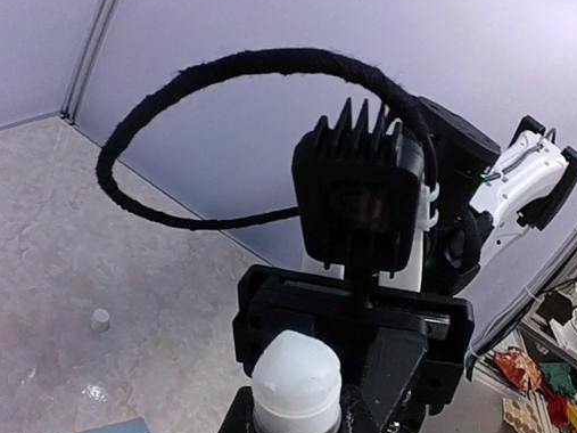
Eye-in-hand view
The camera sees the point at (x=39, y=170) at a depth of 22.8 inches.
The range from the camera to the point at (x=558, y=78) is 21.5 inches.
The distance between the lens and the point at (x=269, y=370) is 2.9 inches.
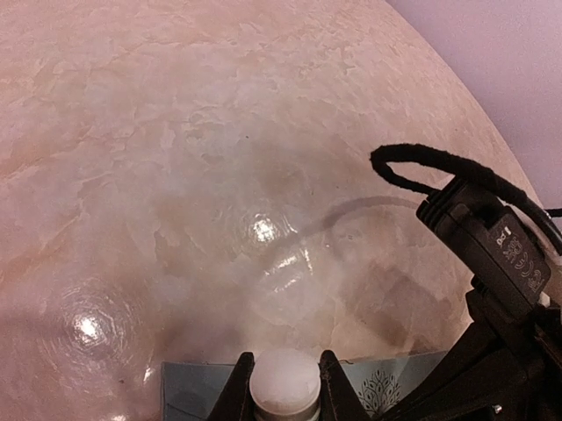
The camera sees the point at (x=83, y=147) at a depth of 5.2 inches.
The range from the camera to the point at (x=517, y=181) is 14.8 inches.
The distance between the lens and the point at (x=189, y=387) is 4.3 inches.
